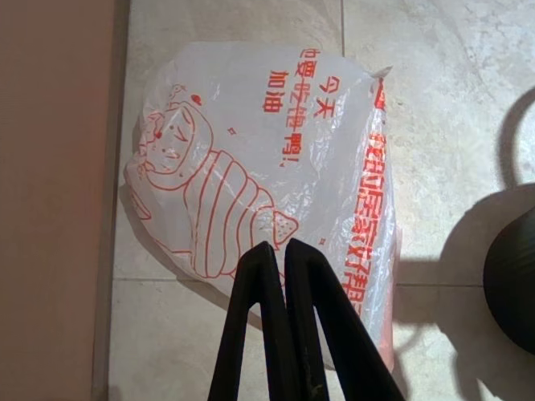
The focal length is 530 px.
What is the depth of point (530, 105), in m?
0.729
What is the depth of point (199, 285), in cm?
67.0
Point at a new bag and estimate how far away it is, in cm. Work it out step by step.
Pixel: (265, 162)
Edge pixels: (128, 191), (393, 208)
Apparent span = √((393 - 128)² + (208 - 191)²) = 266 px
Real span ≈ 29.4 cm
Depth = focal length × real span / apparent span = 530 × 29.4 / 266 = 58.6 cm
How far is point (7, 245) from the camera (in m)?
0.393
